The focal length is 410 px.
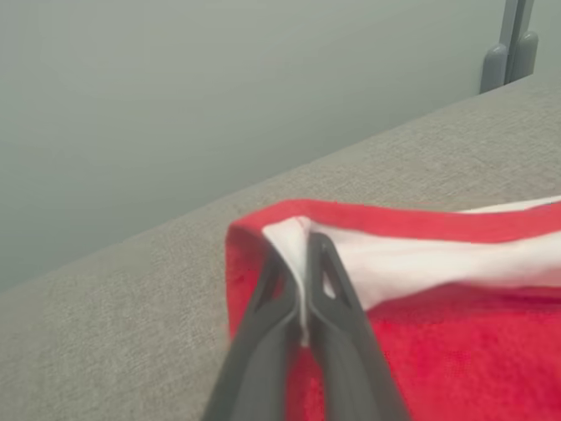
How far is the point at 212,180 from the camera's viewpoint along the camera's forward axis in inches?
19.90

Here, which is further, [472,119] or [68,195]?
[68,195]

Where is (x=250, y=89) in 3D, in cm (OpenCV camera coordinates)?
(-3.4, -13.5, 45.6)

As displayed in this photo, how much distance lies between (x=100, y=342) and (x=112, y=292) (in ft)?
0.092

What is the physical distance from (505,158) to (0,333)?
0.863 feet

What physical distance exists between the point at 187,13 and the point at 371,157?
0.811 ft

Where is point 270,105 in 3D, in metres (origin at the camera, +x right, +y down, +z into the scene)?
(-0.012, -0.123, 0.478)

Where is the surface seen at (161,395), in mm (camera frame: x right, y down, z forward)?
(-42, 65, 152)

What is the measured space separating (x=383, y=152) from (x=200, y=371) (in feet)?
0.525

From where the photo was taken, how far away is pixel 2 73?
34.4 cm

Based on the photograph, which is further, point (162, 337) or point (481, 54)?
point (481, 54)

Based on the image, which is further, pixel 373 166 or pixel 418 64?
pixel 418 64

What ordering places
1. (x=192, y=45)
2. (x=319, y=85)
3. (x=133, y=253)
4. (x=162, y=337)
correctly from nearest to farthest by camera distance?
(x=162, y=337) < (x=133, y=253) < (x=192, y=45) < (x=319, y=85)

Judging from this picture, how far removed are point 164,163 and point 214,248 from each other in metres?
0.281

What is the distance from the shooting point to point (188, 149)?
0.466 m

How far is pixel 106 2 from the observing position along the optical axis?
34.6 centimetres

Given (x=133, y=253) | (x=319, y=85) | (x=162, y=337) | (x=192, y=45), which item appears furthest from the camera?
(x=319, y=85)

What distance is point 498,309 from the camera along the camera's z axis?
14.7 cm

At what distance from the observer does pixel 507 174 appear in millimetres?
203

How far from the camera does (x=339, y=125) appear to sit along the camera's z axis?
0.542 meters

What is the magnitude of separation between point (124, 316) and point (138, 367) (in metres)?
0.029

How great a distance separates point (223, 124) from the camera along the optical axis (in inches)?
18.37

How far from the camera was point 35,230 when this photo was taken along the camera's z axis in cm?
44.5
